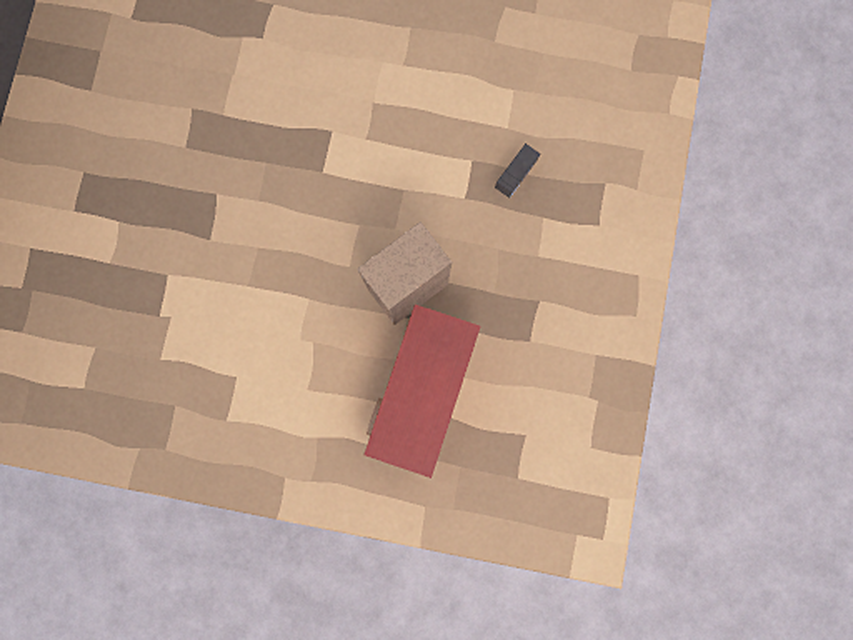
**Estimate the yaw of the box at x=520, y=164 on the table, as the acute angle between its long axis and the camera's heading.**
36°

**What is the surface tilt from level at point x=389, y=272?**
0°

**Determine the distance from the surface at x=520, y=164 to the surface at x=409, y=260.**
21.5 cm

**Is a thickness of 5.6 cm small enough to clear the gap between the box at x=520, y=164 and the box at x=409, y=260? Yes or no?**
yes

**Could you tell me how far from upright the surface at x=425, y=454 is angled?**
90°

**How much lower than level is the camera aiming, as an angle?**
83°

